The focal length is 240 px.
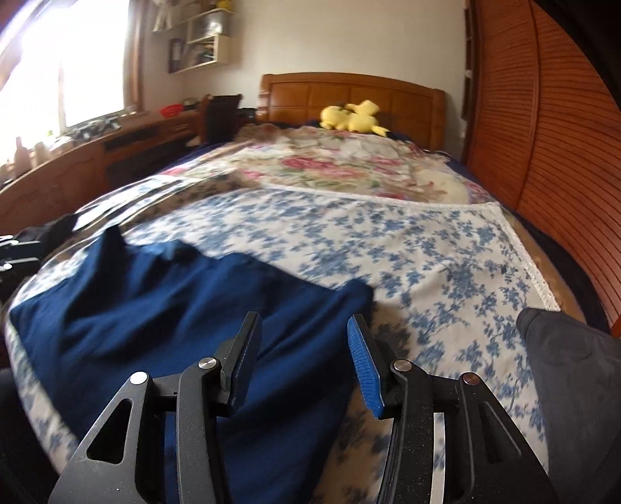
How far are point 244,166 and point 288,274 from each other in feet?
2.295

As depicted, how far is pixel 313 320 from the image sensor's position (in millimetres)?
262

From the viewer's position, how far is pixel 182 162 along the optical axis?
3.238 ft

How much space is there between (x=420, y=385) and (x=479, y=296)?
34.9 centimetres

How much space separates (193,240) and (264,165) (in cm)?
55.6

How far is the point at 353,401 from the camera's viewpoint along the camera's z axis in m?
0.200

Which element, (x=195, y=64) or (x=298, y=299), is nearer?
(x=298, y=299)

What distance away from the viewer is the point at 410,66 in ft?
4.096

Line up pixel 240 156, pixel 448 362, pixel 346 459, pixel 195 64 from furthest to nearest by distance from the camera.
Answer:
pixel 195 64, pixel 240 156, pixel 448 362, pixel 346 459

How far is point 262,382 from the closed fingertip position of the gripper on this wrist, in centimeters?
10.1

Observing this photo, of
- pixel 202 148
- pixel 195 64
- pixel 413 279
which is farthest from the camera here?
pixel 195 64

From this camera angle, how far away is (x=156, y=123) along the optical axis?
1239 mm

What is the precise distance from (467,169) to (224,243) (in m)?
1.318

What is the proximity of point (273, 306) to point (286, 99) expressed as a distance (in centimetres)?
183.9

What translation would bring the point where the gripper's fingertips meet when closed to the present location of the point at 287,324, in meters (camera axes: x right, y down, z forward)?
(-0.019, 0.040, 0.134)

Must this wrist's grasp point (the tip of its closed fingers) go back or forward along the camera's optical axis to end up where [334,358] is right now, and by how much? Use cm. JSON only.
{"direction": "forward", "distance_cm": 7.4}

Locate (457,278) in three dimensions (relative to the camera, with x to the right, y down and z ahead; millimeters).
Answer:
(259, 37, 342)

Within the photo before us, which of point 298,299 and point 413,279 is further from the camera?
point 413,279

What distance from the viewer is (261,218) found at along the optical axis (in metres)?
0.518

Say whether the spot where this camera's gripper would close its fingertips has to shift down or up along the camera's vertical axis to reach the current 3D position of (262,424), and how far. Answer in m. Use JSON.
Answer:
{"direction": "down", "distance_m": 0.096}

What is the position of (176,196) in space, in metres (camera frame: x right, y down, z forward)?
(-0.350, -0.167, 0.577)

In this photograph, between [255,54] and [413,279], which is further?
[255,54]

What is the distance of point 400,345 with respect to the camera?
257 millimetres

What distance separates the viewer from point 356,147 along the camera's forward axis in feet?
4.078

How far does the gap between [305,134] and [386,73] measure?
883 millimetres

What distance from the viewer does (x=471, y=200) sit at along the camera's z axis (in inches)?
21.78

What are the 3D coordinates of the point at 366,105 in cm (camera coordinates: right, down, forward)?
(43.1, -104.0, 136.2)
